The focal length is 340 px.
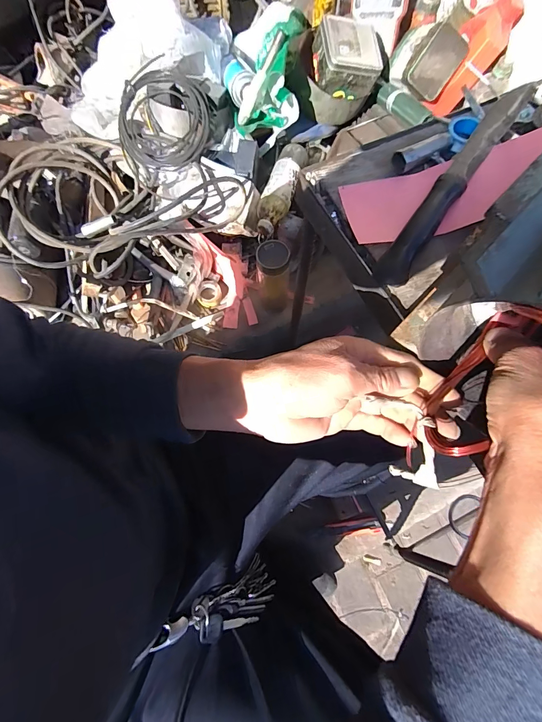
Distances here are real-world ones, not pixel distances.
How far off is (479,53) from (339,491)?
829 mm

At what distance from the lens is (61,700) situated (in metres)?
0.21

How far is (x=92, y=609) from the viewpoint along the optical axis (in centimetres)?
25.7

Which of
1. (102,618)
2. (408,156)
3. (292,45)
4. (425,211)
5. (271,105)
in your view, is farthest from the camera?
(292,45)

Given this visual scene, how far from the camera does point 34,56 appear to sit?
930 mm

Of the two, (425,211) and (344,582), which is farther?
(344,582)

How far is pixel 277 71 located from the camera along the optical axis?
0.64 meters

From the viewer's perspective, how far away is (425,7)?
2.426 ft

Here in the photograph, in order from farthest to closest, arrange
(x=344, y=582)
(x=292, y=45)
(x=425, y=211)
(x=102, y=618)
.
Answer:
(x=344, y=582) → (x=292, y=45) → (x=425, y=211) → (x=102, y=618)

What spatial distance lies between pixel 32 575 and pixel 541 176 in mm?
365

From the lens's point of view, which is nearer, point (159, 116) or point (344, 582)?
point (159, 116)

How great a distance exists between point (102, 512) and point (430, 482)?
0.28 m

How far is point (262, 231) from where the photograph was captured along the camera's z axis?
0.72 meters

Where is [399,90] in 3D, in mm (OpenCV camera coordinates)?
(274, -578, 731)

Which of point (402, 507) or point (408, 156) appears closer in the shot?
point (408, 156)

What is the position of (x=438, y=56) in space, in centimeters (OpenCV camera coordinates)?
(31.1, -56.7, 63.6)

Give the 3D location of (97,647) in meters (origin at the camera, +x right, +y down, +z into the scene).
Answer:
(-0.127, 0.209, 0.250)

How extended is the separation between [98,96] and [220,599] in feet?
3.67

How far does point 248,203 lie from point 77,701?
737mm

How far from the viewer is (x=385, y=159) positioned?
0.40 m

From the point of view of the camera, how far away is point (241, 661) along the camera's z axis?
0.39 meters

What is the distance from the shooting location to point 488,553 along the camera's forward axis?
0.522 feet

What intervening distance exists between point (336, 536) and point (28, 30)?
156.4 centimetres
